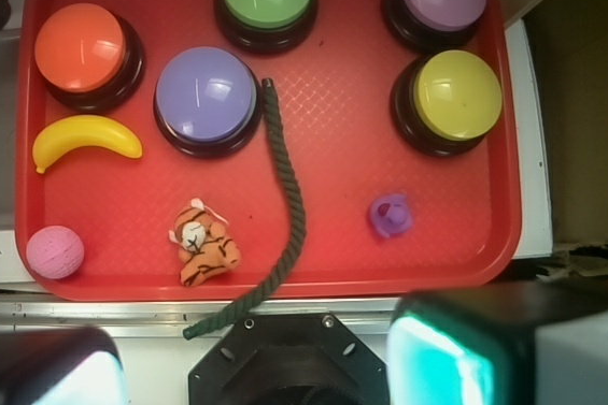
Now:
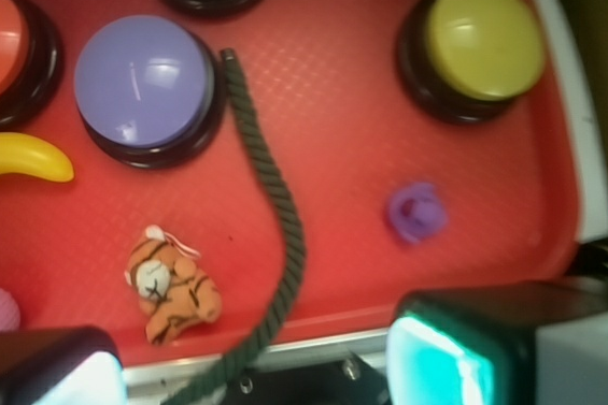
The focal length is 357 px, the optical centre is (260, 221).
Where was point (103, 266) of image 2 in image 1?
[153, 225]
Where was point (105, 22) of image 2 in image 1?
[179, 44]
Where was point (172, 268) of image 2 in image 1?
[208, 229]
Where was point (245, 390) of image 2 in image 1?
[248, 326]
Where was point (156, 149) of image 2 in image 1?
[207, 144]
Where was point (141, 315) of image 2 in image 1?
[177, 263]
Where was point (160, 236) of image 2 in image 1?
[201, 207]
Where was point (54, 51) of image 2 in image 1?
[140, 61]
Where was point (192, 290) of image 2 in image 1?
[221, 246]
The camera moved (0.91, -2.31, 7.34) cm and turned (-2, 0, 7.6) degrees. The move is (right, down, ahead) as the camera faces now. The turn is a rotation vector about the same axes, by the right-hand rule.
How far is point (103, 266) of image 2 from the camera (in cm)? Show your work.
Same point in image 1: (153, 225)
Lens distortion: small
Without the rotation = (153, 225) rotated by (2, 0, -7.6) degrees = (154, 227)
Parallax in x = 154 - 103 = 51 px
Pixels from centre = 154 - 260 = -106 px
Depth = (focal length * move right - pixels from centre * move ahead) / parallax = (357 * 0.91 - (-106) * 7.34) / 51 = (324.87 - (-778.04)) / 51 = 1102.91 / 51 = 21.6 cm
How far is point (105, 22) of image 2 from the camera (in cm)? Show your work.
Same point in image 1: (179, 44)
Lens distortion: too large to triangulate
Estimated depth ~ 21.6 cm
